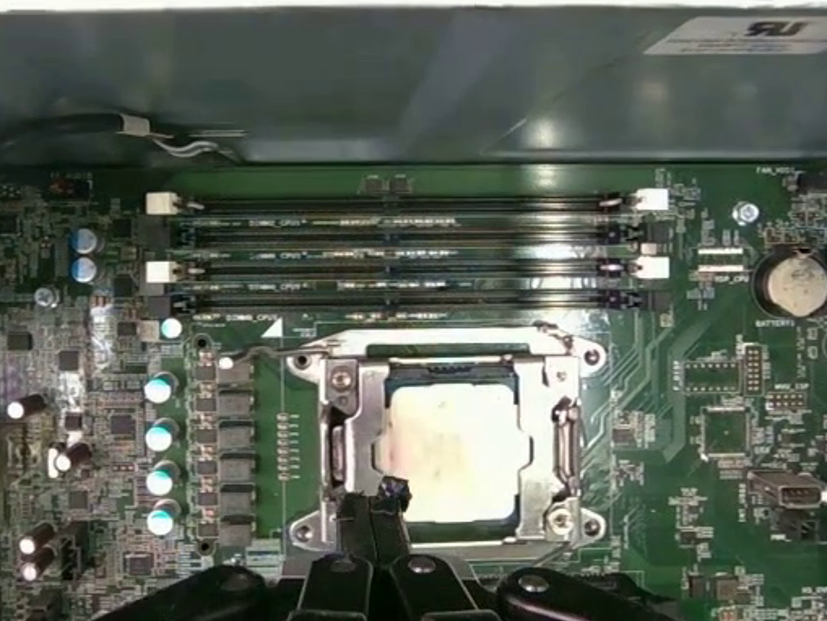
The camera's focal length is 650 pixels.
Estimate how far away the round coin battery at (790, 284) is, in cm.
21.4
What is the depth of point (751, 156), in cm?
20.9
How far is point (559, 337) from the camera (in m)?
0.209
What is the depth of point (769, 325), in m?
0.214
